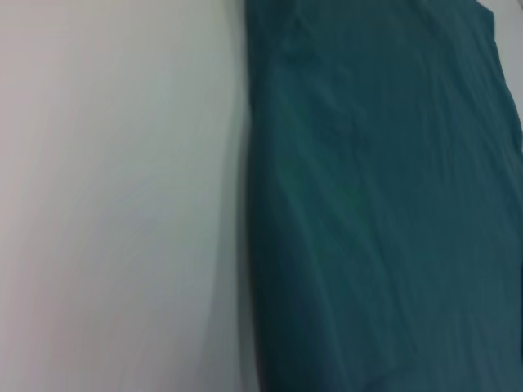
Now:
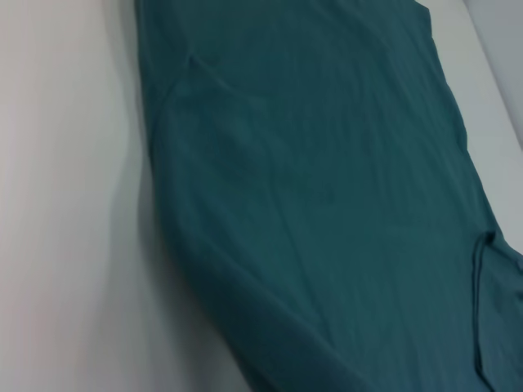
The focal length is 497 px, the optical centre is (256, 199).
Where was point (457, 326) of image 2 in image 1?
[508, 314]
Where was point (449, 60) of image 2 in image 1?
[508, 65]
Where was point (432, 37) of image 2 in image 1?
[494, 39]
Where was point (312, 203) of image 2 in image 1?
[387, 172]
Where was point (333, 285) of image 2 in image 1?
[403, 250]
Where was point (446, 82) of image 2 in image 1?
[506, 85]
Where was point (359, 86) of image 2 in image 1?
[430, 74]
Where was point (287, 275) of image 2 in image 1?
[365, 232]
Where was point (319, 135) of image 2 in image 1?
[394, 112]
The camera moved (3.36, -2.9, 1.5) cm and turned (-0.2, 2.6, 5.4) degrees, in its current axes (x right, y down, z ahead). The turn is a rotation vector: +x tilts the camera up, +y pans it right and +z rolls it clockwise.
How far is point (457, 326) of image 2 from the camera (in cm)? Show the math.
Match in image 1: (508, 314)
Lens distortion: small
Without the rotation = (508, 314) rotated by (0.2, -2.6, -5.4) degrees = (489, 287)
Parallax in y = 287 - 326 = -39 px
Pixels from centre = 287 - 199 = 88 px
Depth = (focal length * move down - pixels from centre * move ahead) / parallax = (497 * (-2.9) - 88 * 1.5) / (-39) = (-1441.3 - 132) / (-39) = -1573.3 / (-39) = 40.3 cm
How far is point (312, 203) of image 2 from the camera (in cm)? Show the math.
Match in image 1: (387, 172)
Lens distortion: small
Without the rotation = (387, 172) rotated by (0.2, -2.6, -5.4) degrees = (360, 160)
Parallax in x = 360 - 312 = 48 px
Pixels from centre = 360 - 256 = 104 px
Depth = (focal length * move right - pixels from centre * move ahead) / parallax = (497 * 3.36 - 104 * 1.5) / 48 = (1669.92 - 156) / 48 = 1513.92 / 48 = 31.5 cm
